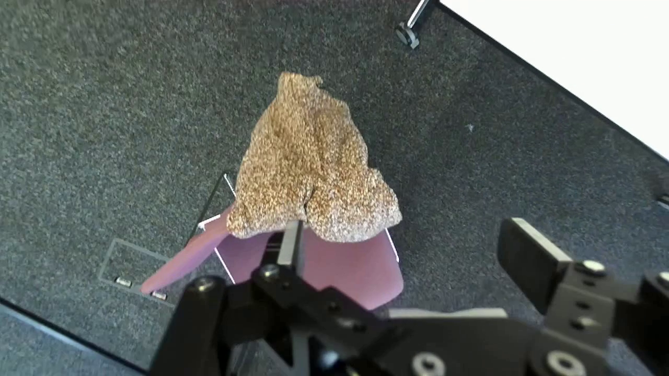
From the lens, pixel (165, 222) is about 1.4m away.
In the real scene, pixel (97, 336) and the chair seen at (353, 266) are separated by 1.3m, point to point.
The real-world distance between pixel (64, 336) and pixel (29, 298) is approximately 0.3m.
